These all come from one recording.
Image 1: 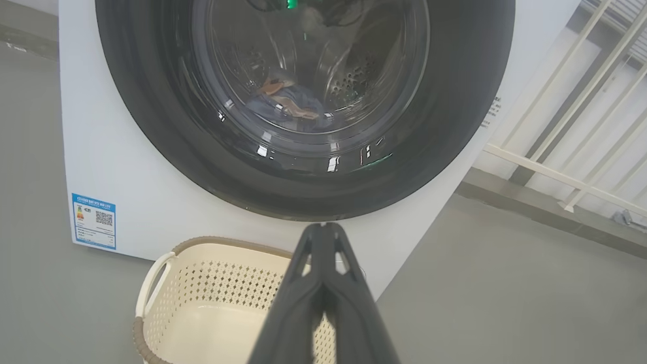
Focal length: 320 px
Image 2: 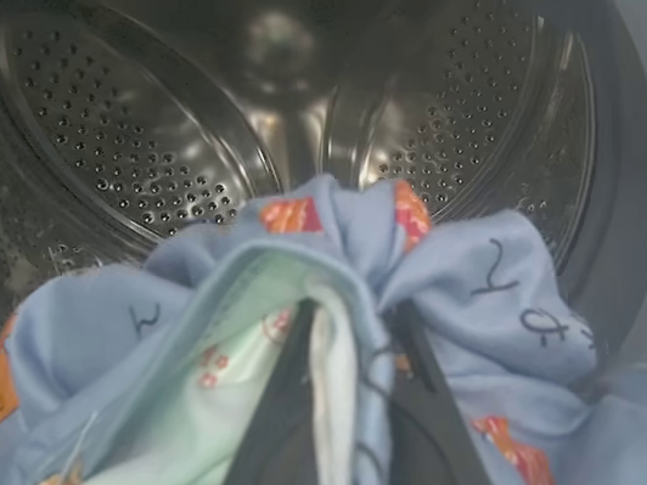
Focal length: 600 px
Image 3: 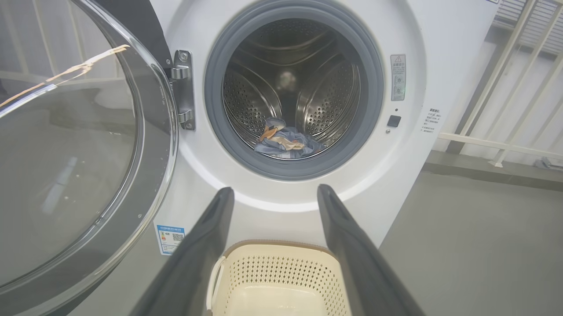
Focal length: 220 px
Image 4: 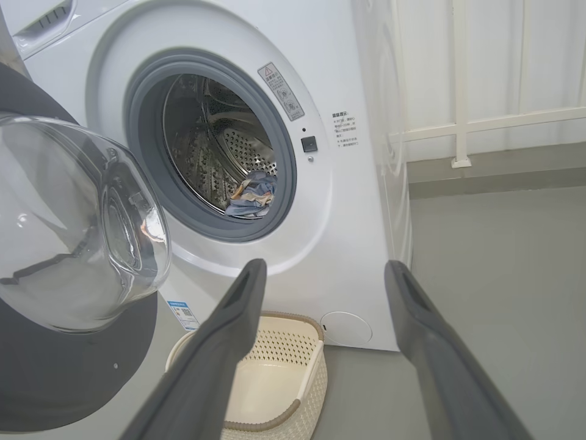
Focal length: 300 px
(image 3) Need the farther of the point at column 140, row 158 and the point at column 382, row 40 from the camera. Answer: the point at column 382, row 40
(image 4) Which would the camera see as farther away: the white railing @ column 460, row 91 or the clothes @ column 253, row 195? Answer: It's the white railing.
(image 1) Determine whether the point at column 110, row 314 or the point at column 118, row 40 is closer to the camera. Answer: Should be the point at column 118, row 40.
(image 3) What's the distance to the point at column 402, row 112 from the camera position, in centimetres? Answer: Somewhere near 39.1 centimeters.
